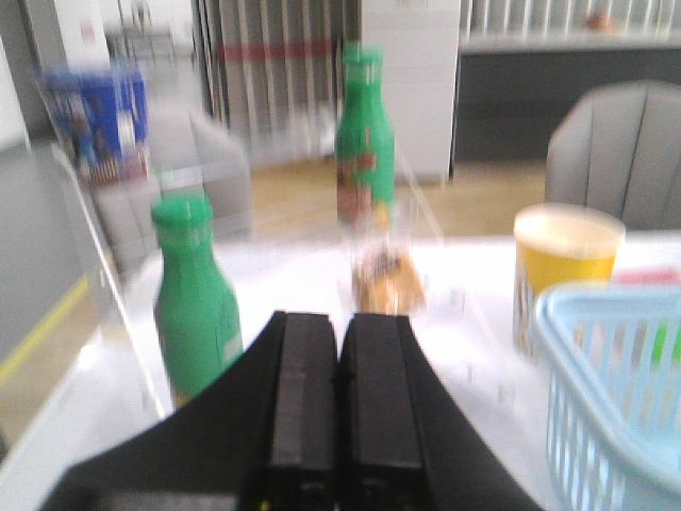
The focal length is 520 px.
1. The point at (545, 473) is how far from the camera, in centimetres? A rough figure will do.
Approximately 51 centimetres.
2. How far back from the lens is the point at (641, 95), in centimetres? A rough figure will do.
Approximately 155 centimetres.
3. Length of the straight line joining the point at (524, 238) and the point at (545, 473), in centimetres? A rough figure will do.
Approximately 24 centimetres.
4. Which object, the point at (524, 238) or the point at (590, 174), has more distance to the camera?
The point at (590, 174).
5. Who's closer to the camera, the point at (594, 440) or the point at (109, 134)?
The point at (594, 440).
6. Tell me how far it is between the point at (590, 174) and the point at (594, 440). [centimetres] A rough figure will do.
Approximately 148 centimetres.
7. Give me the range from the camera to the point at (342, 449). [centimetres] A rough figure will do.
Approximately 8 centimetres.
